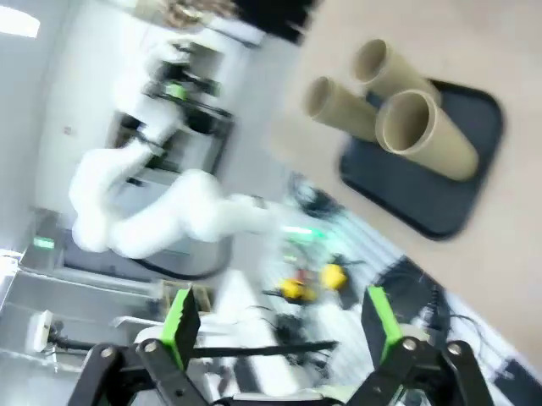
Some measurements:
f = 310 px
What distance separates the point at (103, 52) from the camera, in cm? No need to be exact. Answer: About 317 centimeters.
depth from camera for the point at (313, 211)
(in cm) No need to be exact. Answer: Depth: 93 centimeters.
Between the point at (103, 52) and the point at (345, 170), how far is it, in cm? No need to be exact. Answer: Just about 396 centimeters.
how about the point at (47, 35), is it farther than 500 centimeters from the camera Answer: No
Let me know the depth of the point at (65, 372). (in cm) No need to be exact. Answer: That's 244 centimeters.
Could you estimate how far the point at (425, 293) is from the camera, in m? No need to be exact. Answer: The point at (425, 293) sits about 0.56 meters away.
